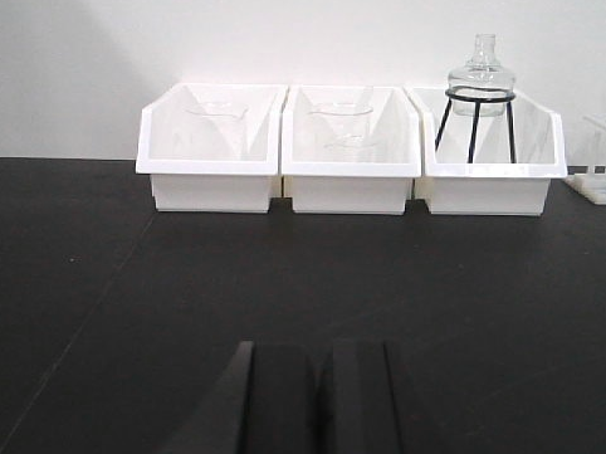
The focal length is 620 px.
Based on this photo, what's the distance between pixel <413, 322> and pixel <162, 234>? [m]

0.292 m.

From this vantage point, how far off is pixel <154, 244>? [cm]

62.7 cm.

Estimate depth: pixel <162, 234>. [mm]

652 mm.

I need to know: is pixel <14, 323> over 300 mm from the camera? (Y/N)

Y.

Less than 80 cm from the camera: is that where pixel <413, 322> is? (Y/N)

Y.

